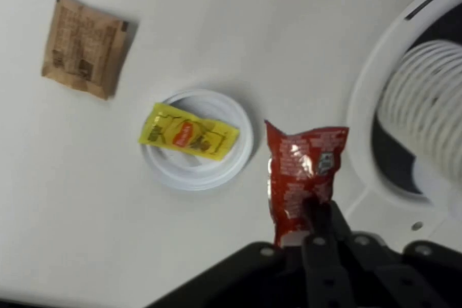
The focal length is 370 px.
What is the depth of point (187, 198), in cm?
36.9
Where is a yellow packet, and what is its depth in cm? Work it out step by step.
Position in the image: (177, 131)
Endpoints: (145, 121), (231, 148)
Apparent span = sqrt((231 - 145)**2 + (148 - 121)**2) = 90 px
Physical span ~ 7.9 cm
Distance = focal length * physical span / apparent span = 370 * 7.9 / 90 = 32.5 cm
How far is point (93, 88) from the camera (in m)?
0.289
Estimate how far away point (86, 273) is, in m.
0.391
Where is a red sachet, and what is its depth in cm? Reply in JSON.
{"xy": [304, 161], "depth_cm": 14.9}
